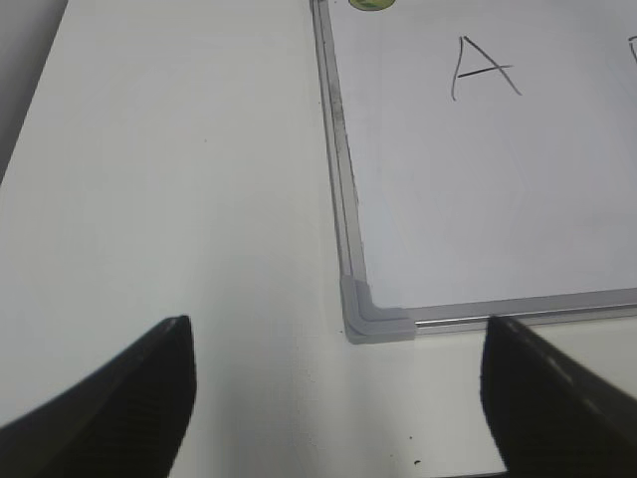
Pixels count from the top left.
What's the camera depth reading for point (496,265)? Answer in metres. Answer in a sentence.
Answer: I'd say 0.367 metres.
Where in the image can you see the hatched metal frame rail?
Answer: I'd need a view that shows the hatched metal frame rail, and this one doesn't.
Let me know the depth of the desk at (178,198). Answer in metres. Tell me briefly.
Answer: Approximately 0.425 metres.
